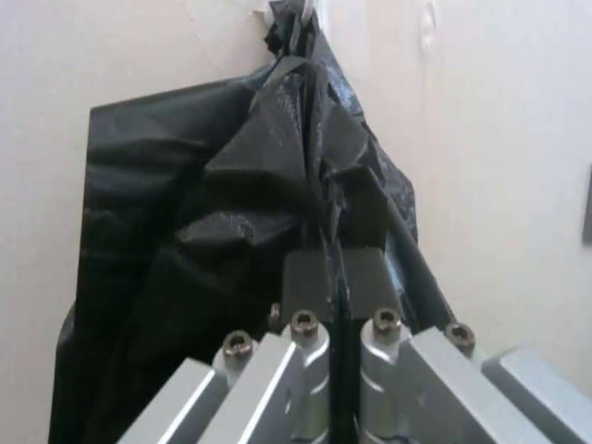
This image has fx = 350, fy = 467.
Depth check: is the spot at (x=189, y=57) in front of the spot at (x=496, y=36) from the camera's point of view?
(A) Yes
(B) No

A

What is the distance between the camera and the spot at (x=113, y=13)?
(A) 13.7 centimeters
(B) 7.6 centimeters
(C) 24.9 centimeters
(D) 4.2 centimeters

C

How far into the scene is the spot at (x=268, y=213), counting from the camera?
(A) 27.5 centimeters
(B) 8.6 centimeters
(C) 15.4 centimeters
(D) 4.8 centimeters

C

